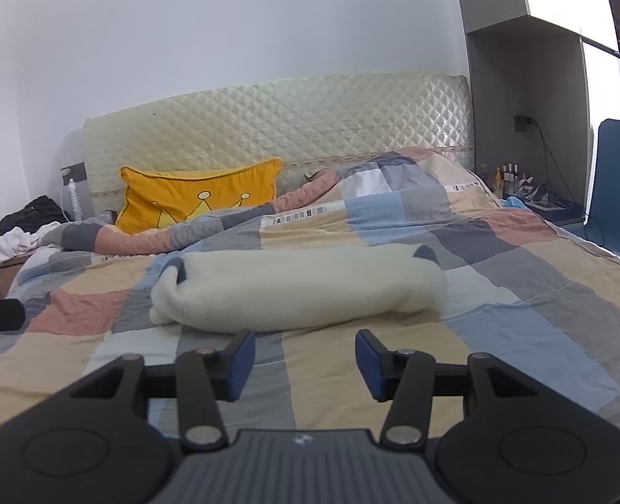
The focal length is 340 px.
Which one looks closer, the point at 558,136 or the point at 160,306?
the point at 160,306

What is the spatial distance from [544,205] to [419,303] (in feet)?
4.134

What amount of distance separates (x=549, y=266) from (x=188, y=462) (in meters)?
0.728

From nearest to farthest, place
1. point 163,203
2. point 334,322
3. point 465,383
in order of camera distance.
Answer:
point 465,383 → point 334,322 → point 163,203

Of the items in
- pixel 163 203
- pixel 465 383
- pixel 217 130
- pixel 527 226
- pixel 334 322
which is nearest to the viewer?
pixel 465 383

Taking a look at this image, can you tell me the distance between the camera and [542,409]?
0.179 ft

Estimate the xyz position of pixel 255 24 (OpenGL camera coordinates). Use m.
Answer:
(-0.242, 1.022, -1.261)

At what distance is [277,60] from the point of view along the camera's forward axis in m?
1.325

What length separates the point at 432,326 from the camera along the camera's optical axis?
451 millimetres

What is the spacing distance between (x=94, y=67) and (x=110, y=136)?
0.399 metres

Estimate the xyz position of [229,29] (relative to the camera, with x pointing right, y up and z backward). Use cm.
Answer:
(-35.6, 100.0, -125.1)

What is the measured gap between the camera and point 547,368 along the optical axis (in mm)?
313

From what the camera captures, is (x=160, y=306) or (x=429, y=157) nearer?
(x=160, y=306)

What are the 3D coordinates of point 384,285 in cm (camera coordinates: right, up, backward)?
(10.2, -4.6, -45.4)

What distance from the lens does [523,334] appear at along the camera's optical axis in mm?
393

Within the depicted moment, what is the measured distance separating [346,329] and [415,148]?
1.023 meters

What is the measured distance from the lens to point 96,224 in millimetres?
880

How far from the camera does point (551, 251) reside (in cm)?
63.0

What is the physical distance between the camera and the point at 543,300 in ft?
1.507

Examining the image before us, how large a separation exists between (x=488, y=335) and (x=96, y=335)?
2.154ft

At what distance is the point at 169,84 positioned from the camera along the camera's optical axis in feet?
4.209

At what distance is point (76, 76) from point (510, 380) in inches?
71.90
